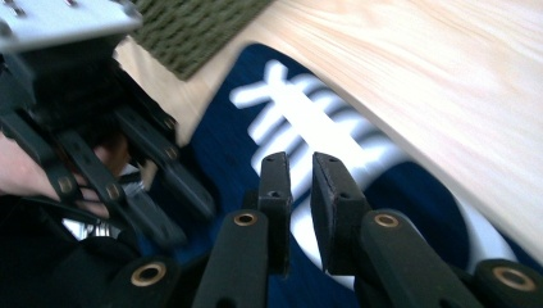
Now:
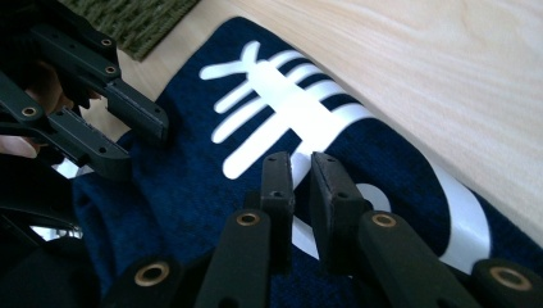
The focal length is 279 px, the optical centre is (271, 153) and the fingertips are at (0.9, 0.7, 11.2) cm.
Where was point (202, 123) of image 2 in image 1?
[241, 151]
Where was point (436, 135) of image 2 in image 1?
[471, 179]
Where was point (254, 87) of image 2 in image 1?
[284, 114]
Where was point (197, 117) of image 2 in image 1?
[236, 145]
